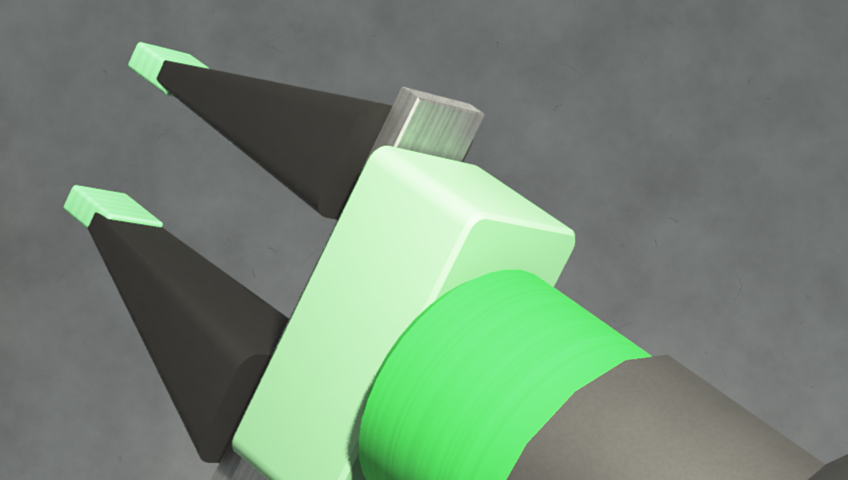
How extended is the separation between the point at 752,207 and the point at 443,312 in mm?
1234

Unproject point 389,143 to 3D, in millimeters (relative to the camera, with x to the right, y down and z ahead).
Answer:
(-7, -21, 480)

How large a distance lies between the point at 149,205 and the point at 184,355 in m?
1.172

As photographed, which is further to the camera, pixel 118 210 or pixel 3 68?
pixel 3 68

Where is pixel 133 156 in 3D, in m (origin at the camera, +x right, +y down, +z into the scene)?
(-0.216, -0.062, 1.675)

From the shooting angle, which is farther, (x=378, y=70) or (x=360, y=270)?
(x=378, y=70)

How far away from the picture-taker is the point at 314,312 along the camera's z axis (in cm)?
47.7

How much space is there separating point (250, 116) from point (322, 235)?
1156mm

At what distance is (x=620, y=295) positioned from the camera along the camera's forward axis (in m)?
1.643

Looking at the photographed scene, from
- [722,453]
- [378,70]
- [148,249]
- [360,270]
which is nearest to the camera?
[722,453]

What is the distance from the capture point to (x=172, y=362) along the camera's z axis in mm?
505

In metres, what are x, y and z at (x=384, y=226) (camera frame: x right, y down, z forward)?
(-0.008, -0.003, 0.468)

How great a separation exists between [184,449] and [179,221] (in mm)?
171

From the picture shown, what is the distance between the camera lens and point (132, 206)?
549 millimetres

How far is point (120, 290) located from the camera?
0.524 metres

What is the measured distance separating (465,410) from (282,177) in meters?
0.079

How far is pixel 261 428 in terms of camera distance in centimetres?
48.3

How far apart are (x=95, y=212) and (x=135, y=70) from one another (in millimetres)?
35

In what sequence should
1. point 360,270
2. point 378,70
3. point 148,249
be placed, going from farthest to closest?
point 378,70
point 148,249
point 360,270

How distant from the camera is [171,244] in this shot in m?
0.538

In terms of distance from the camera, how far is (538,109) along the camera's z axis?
168.6 cm

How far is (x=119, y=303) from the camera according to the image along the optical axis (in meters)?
1.642

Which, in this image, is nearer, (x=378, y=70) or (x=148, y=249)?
(x=148, y=249)
